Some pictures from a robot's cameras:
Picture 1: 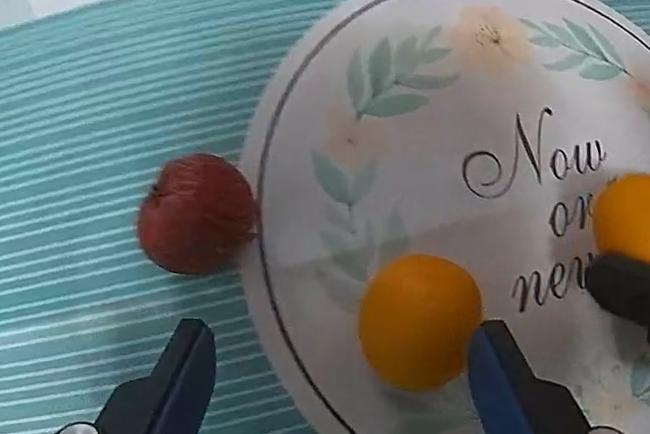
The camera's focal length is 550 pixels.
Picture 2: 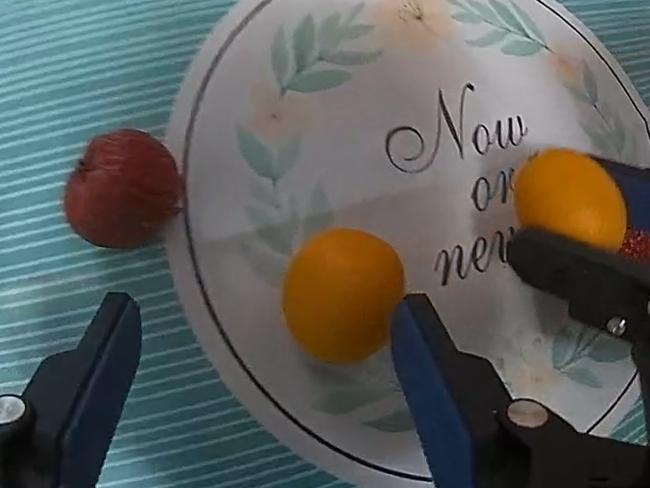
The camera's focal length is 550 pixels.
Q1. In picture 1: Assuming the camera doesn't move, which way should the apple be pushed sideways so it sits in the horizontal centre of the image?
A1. Right.

